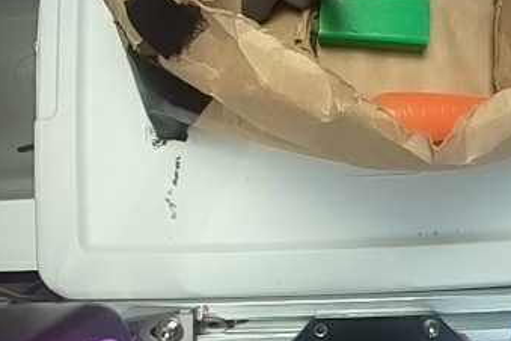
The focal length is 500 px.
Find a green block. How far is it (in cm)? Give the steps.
Position in the image: (371, 20)
Opposite edges: (320, 16), (429, 23)
Size in the image = √((429 − 320)² + (23 − 16)²) = 109 px
Real size ≈ 6.1 cm
Distance = focal length × real size / size in the image = 500 × 6.1 / 109 = 28.0 cm
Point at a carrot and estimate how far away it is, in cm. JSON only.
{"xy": [431, 113], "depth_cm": 26.7}
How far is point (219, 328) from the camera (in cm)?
28.5
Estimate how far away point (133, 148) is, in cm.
29.3
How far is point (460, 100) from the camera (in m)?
0.272
